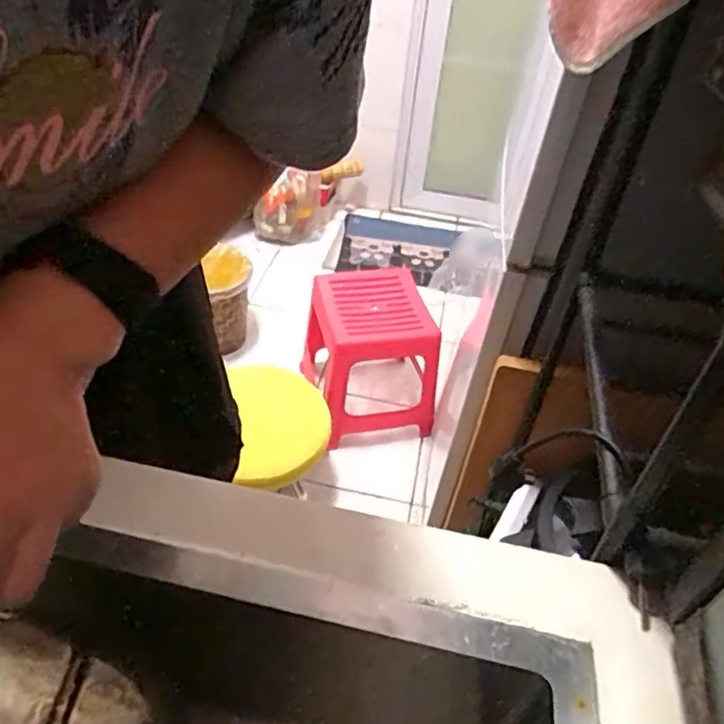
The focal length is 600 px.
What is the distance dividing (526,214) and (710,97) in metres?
0.241

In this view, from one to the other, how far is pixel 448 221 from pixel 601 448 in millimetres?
1973

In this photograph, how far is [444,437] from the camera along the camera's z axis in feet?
4.447

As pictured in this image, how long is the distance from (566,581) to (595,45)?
0.383 m

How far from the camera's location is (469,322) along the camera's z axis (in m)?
1.895

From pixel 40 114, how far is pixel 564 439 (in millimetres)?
643

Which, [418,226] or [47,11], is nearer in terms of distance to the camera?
[47,11]

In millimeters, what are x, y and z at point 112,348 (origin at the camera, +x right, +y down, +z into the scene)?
(-124, -7, 296)

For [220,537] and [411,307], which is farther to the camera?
[411,307]

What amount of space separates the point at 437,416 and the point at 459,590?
3.440 ft

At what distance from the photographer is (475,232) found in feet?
7.088

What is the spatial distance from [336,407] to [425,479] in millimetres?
295

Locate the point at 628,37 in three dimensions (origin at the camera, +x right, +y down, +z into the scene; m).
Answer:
(0.182, -0.222, 0.407)

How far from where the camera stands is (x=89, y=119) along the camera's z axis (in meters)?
0.217

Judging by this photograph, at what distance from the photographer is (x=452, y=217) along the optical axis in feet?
7.724

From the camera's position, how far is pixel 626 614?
386 millimetres

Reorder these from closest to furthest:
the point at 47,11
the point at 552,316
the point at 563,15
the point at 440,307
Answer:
the point at 47,11
the point at 563,15
the point at 552,316
the point at 440,307

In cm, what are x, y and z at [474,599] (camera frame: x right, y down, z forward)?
(7.3, 15.3, 38.4)

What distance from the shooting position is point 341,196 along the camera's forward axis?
2394mm

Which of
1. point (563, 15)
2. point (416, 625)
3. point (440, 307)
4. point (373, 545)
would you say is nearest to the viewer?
point (416, 625)

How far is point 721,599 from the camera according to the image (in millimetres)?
325

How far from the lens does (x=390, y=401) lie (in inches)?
63.83

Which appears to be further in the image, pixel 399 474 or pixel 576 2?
pixel 399 474
